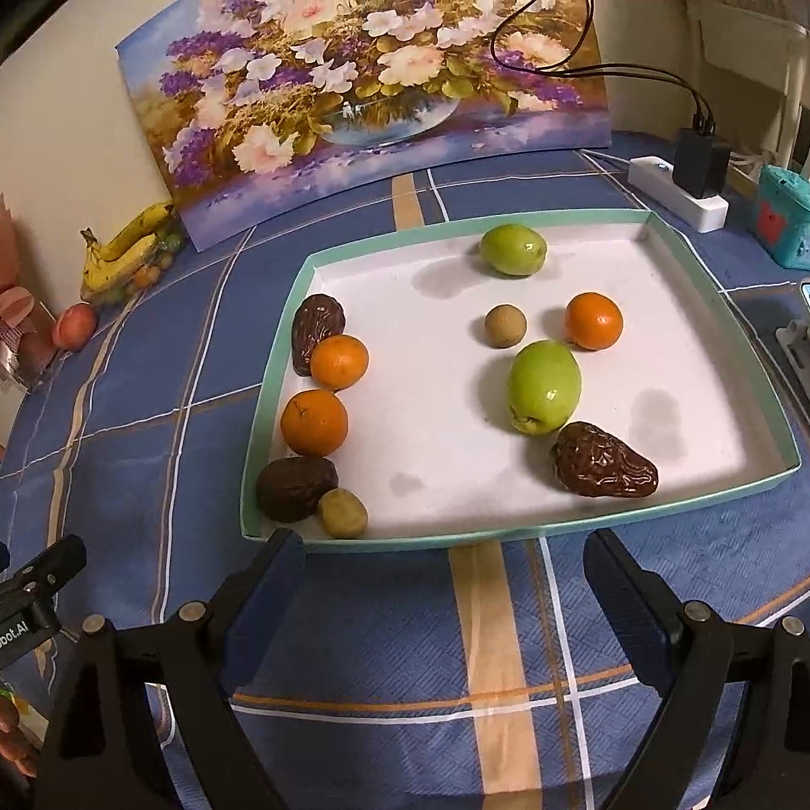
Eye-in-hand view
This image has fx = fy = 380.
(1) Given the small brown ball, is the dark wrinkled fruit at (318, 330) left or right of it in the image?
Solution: Left.
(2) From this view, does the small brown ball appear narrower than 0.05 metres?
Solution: Yes.
